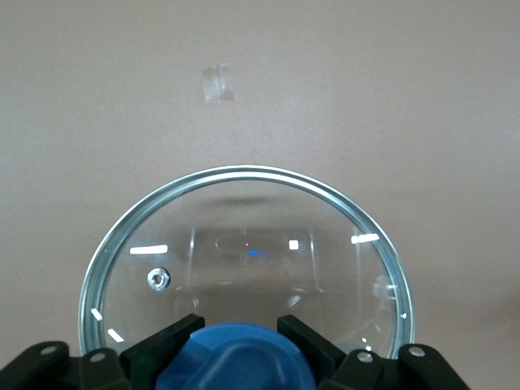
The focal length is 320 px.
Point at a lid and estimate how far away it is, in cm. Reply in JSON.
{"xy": [252, 244], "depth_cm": 29.5}
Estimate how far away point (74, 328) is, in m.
0.26
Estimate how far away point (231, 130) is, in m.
0.26
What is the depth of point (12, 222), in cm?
25.7
